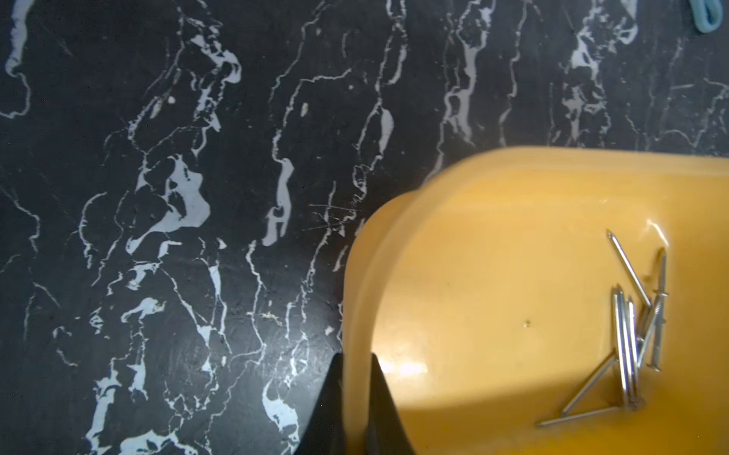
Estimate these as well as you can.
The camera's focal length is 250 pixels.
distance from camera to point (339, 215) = 16.6 cm
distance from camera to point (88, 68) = 13.4 cm
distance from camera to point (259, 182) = 15.5 cm
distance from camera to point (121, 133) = 13.9 cm
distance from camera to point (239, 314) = 15.6 cm
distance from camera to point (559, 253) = 15.2 cm
